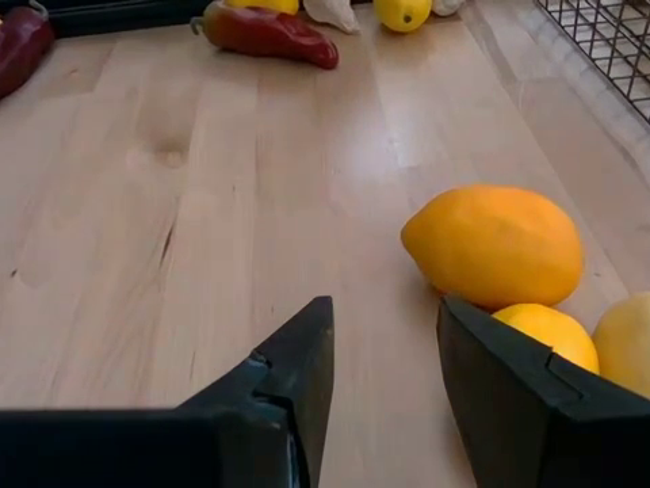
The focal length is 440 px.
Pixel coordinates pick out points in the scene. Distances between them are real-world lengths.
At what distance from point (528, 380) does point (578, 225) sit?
21.0cm

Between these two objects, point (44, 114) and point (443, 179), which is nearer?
point (443, 179)

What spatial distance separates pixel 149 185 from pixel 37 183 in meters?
0.082

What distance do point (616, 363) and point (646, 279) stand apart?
8.6 centimetres

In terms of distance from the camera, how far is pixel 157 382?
20.5 centimetres

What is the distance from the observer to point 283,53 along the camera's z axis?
372 mm

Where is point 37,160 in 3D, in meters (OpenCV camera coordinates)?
(-0.206, -0.060, 0.321)

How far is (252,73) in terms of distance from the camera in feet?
1.223

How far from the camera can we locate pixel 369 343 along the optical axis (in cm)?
20.7

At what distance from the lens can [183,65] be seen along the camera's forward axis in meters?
0.391

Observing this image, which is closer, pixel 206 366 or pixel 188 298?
pixel 206 366

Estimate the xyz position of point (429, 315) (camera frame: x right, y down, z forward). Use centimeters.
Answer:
(5.1, 3.5, 21.3)

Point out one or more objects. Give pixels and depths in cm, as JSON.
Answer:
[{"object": "orange fruit", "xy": [493, 244], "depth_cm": 18.0}]

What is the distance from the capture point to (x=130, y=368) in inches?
8.29

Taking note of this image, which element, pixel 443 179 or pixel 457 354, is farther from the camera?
pixel 443 179

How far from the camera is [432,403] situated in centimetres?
18.6

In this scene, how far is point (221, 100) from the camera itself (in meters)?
0.350

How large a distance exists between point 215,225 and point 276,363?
0.670ft
